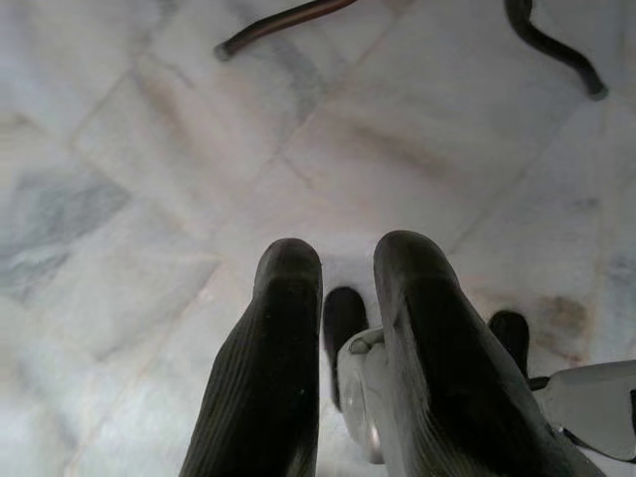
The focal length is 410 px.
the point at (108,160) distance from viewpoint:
64.7 cm
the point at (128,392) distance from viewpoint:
63.1 cm
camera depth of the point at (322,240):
64.1 cm
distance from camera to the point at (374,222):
64.3 cm
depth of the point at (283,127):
64.9 cm
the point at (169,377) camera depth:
63.2 cm
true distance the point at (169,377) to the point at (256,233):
26.4 cm
